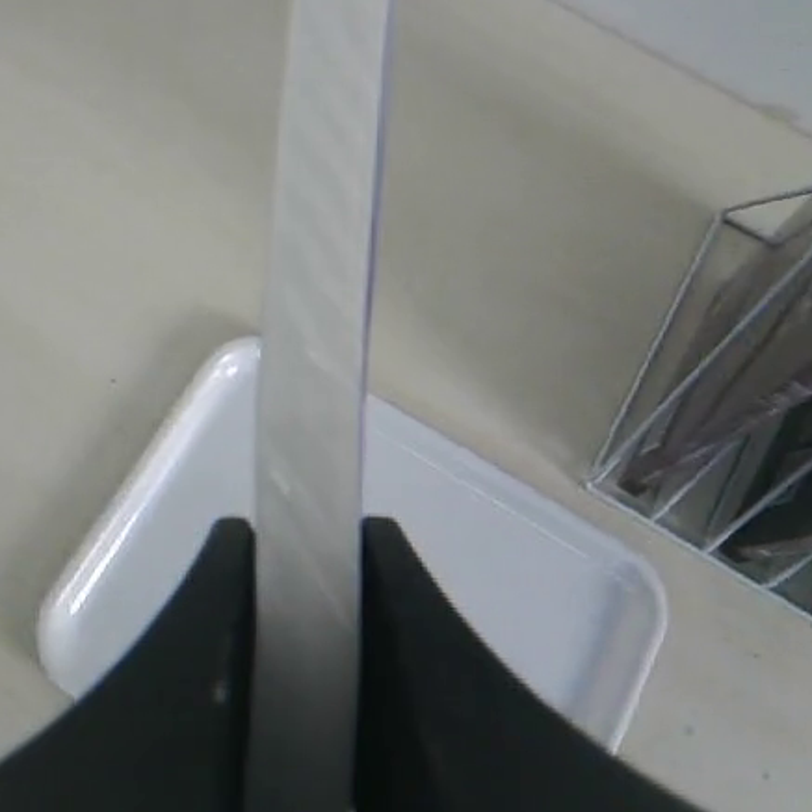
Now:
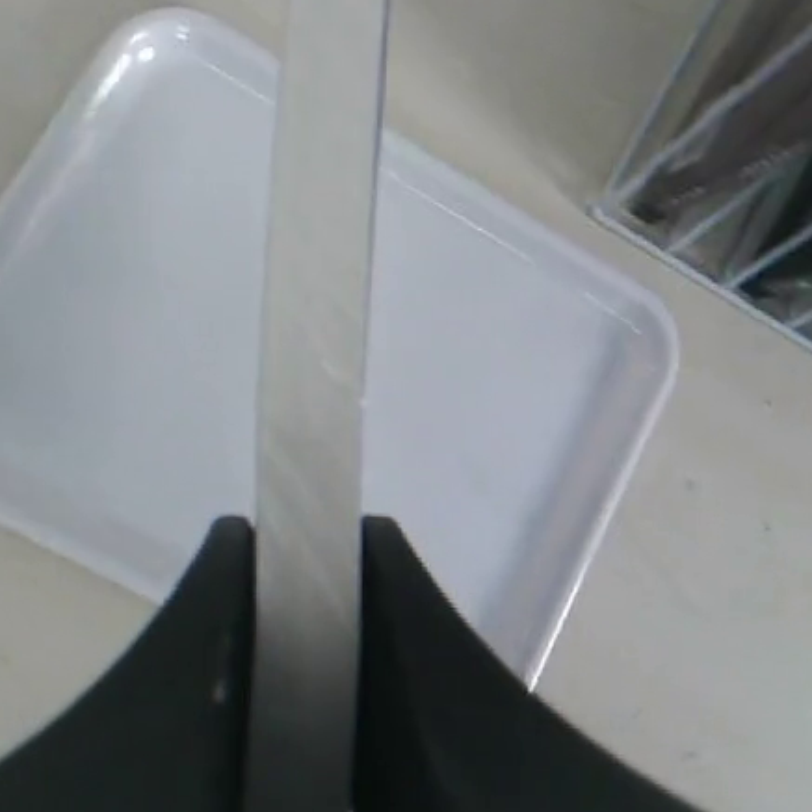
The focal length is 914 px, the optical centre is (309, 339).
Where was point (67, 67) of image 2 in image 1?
[178, 379]
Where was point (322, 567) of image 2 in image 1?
moved
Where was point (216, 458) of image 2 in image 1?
hidden
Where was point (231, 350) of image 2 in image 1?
hidden
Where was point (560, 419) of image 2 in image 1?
[565, 663]
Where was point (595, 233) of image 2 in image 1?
[589, 503]
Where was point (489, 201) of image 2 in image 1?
[499, 477]
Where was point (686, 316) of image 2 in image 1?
[675, 576]
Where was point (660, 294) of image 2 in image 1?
[650, 556]
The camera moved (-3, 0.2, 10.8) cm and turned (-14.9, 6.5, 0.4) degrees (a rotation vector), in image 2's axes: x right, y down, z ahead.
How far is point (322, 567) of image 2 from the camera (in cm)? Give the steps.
Match in image 1: it moved, so can't triangulate
Depth by eye ≈ 9.1 cm
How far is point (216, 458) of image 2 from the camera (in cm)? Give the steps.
Match in image 1: hidden, so can't triangulate
Depth by eye ≈ 34.2 cm
